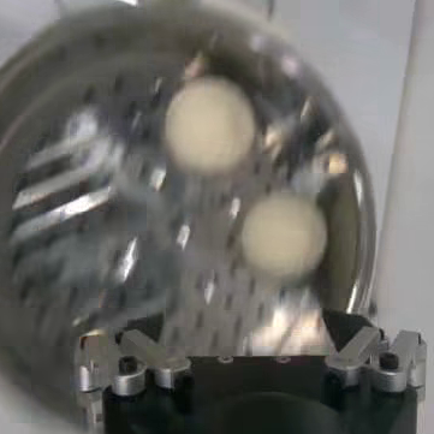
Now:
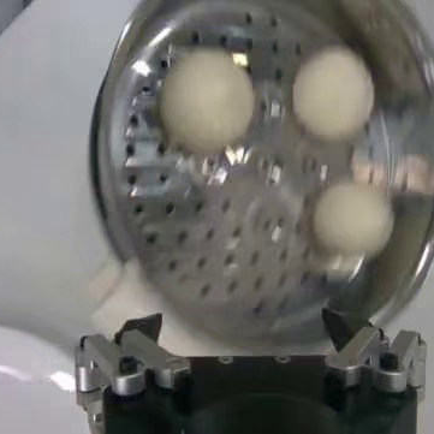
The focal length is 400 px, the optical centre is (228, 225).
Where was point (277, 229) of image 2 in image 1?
[208, 285]
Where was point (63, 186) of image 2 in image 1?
hidden
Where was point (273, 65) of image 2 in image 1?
[137, 128]
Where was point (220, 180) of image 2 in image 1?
[131, 271]
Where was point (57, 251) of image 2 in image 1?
hidden
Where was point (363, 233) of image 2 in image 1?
[293, 255]
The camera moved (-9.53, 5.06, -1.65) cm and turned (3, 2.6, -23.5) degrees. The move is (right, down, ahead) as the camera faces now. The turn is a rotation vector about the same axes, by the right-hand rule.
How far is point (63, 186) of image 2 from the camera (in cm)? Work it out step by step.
Match in image 1: hidden, so can't triangulate
Estimated depth ~ 42.8 cm
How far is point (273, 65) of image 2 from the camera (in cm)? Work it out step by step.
Match in image 1: (137, 128)
Lens distortion: small
With the camera's turn undone = (137, 128) rotated by (-3, -2.6, 23.5) degrees = (162, 117)
Parallax in x = 162 - 273 = -111 px
Pixels from centre = 162 - 228 = -66 px
Depth = (focal length * move right - pixels from centre * move ahead) / parallax = (400 * (-9.53) - (-66) * (-1.65)) / (-111) = (-3812 - 108.9) / (-111) = -3920.9 / (-111) = 35.3 cm
